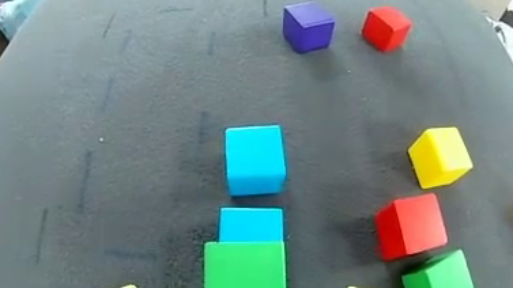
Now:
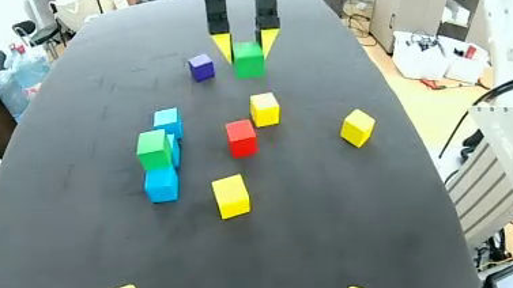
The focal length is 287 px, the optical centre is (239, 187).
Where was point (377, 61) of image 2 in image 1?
hidden
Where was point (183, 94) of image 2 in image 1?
[273, 74]
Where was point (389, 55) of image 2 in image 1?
hidden
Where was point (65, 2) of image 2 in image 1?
out of view
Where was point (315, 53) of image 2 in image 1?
[463, 44]
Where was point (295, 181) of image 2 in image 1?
out of view
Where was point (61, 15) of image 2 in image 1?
out of view
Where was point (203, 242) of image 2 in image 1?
out of view
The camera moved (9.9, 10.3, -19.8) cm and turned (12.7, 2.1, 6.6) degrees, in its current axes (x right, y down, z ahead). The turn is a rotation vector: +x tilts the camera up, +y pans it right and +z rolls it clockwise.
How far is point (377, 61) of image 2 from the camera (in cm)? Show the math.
Same point in image 1: hidden, so can't triangulate
Estimated depth ~ 174.2 cm
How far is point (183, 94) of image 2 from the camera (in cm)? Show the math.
Same point in image 1: (273, 74)
Lens distortion: too large to triangulate
Estimated depth ~ 42.2 cm
